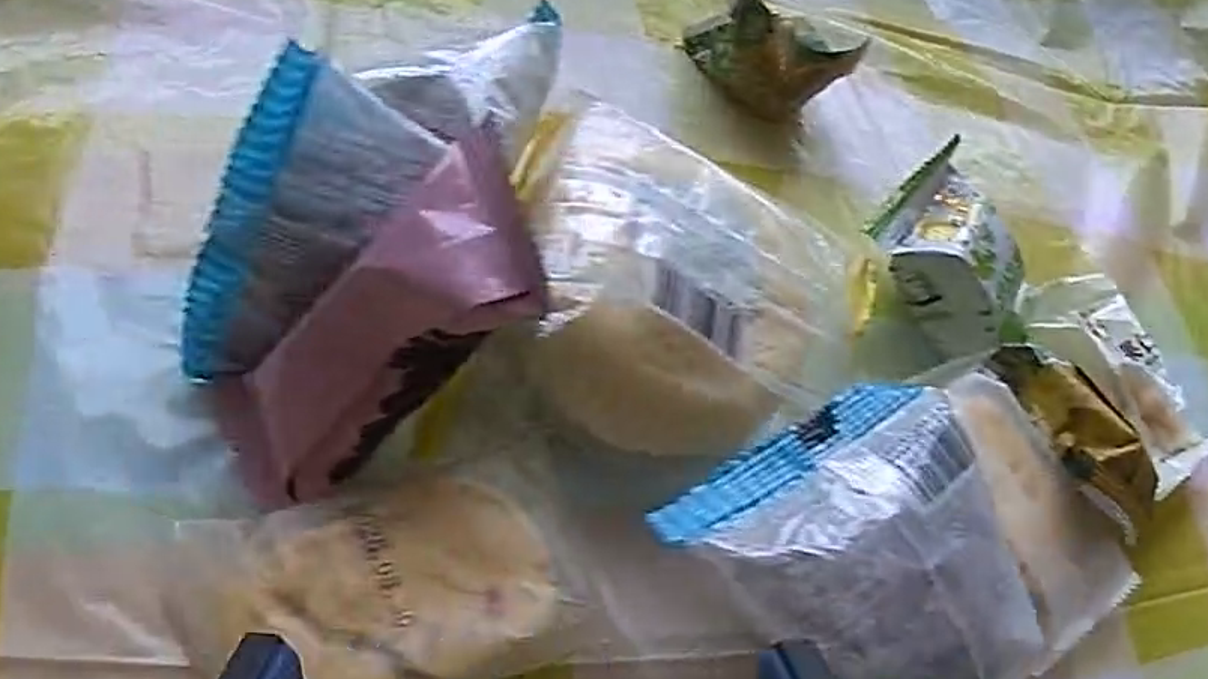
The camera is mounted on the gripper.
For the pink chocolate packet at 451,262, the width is 3 centimeters.
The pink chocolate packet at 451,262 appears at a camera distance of 15 centimeters.
